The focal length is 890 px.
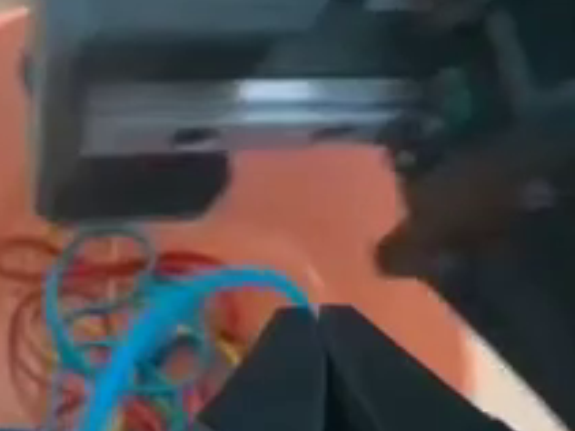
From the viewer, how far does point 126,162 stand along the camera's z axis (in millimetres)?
128

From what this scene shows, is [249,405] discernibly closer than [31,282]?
Yes

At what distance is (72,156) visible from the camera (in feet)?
0.379

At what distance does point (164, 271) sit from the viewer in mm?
294

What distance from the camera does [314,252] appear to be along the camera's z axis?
0.311 meters

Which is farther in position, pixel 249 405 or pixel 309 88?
pixel 309 88

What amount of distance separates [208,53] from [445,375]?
0.147 metres

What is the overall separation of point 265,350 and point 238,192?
21.3 centimetres

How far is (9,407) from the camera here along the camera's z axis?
0.833 feet

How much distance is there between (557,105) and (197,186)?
5.6 cm

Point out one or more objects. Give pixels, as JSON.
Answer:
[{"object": "blue rubber band", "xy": [126, 377]}]

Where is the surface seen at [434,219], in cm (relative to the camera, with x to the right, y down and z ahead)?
(2.1, 0.1, 13.1)

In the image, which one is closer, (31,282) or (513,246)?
(513,246)

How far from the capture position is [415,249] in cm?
14.0

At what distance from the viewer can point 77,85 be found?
0.335ft

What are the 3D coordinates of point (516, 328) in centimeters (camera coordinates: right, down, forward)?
(3.5, 1.7, 13.9)

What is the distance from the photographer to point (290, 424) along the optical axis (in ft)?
0.251
